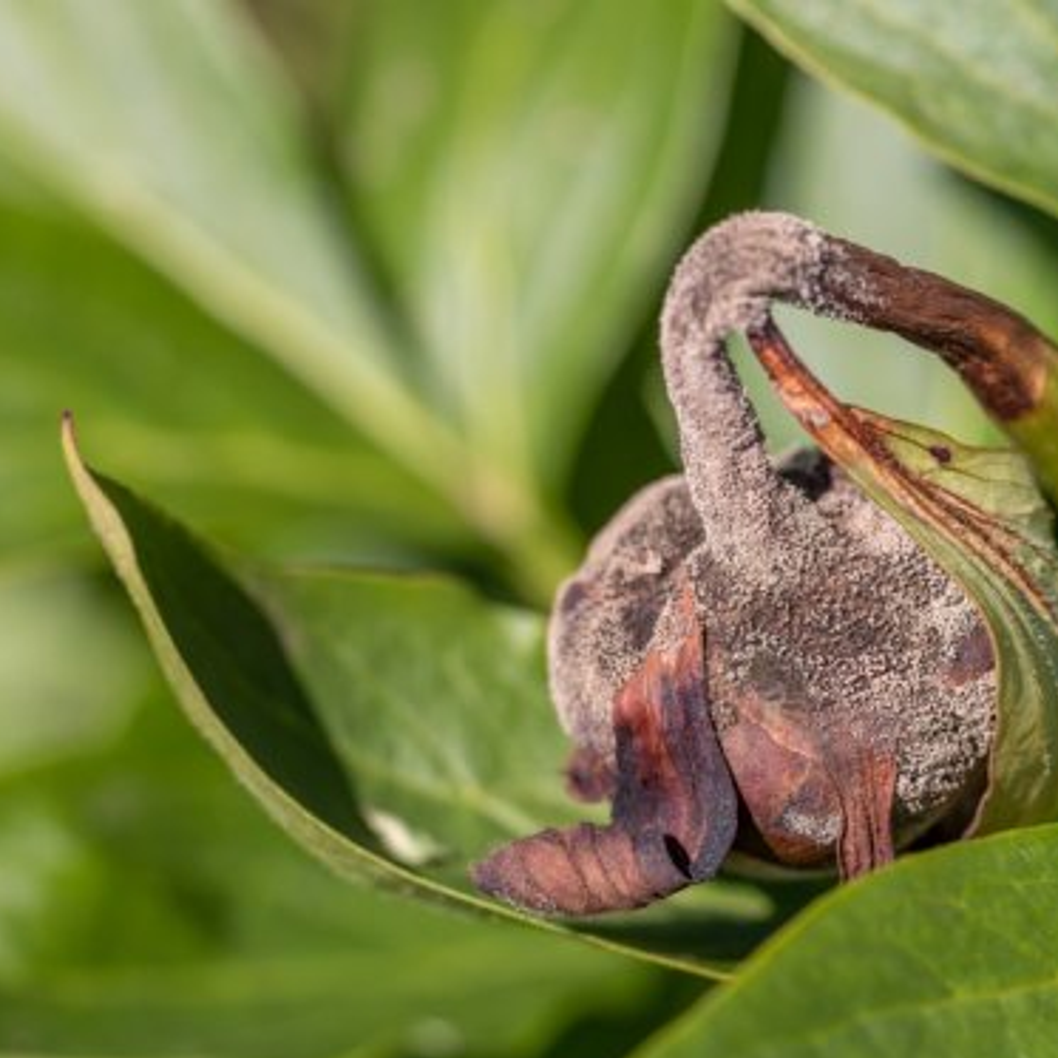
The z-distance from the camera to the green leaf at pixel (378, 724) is 19 centimeters.
